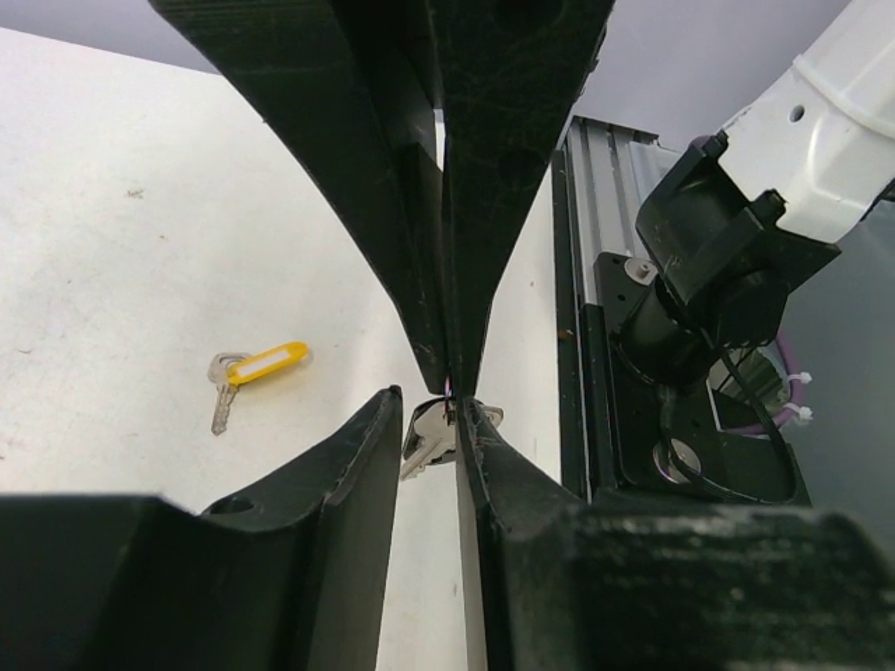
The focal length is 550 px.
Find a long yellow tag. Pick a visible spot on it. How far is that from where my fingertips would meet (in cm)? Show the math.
Where the fingertips would meet: pixel (426, 405), depth ≈ 14.9 cm
Long yellow tag: pixel (262, 364), depth ≈ 31.4 cm
Ahead = object depth - fingertip depth = 31.4 - 14.9 = 16.5 cm
Right of the fingertips ≈ -9.9 cm
Down from the fingertips ≈ -0.4 cm
Total distance = sqrt(ahead^2 + right^2 + down^2) = sqrt(16.5^2 + (-9.9)^2 + (-0.4)^2) = 19.2 cm
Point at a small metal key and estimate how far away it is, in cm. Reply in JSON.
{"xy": [225, 359], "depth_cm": 32.6}
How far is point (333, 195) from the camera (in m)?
0.102
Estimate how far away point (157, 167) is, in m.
0.418
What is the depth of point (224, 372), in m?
0.320
